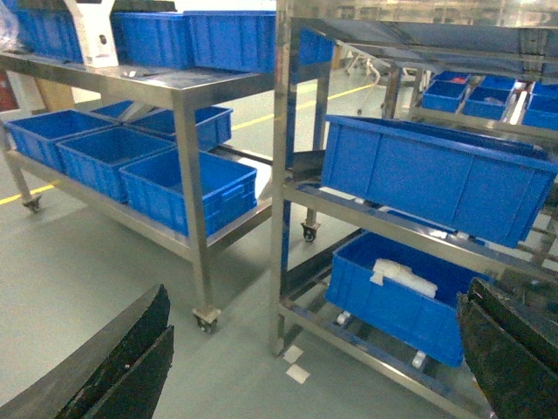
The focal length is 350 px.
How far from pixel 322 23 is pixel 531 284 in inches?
25.88

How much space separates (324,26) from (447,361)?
889 mm

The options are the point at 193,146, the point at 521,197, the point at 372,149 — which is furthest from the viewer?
the point at 193,146

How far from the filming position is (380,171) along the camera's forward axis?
78.1 centimetres

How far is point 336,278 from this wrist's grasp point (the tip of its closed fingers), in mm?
987

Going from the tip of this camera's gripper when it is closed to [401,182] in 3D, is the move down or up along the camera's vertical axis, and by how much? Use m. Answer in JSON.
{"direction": "up", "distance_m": 0.099}

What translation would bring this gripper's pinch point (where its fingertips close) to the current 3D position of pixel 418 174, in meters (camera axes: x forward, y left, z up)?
(0.634, -0.265, 0.115)

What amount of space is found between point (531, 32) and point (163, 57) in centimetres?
113.6

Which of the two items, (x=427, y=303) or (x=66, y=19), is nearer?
(x=427, y=303)

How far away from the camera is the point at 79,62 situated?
4.356 feet

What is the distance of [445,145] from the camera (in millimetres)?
678

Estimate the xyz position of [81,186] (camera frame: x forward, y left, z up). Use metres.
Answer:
(1.516, 0.887, 0.139)

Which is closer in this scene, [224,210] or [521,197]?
[521,197]

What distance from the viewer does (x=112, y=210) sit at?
136.9 cm

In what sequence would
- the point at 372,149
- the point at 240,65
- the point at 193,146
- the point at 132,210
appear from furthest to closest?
the point at 132,210 → the point at 240,65 → the point at 193,146 → the point at 372,149

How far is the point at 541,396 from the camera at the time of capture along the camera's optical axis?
0.232 ft

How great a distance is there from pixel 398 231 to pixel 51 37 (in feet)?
5.14

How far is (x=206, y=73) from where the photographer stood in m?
1.13

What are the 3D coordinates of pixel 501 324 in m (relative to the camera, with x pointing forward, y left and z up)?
(0.083, -0.051, -0.025)

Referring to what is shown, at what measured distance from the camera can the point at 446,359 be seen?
927 millimetres

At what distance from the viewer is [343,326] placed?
3.415 ft

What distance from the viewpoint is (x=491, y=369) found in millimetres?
86

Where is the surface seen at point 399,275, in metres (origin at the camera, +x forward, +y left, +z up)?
(0.966, -0.310, -0.157)

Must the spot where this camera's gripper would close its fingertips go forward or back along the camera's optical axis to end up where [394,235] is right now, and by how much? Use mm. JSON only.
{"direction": "forward", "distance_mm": 642}

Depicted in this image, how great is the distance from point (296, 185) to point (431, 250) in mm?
350

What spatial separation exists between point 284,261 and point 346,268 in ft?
0.60

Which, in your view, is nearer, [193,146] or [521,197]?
[521,197]
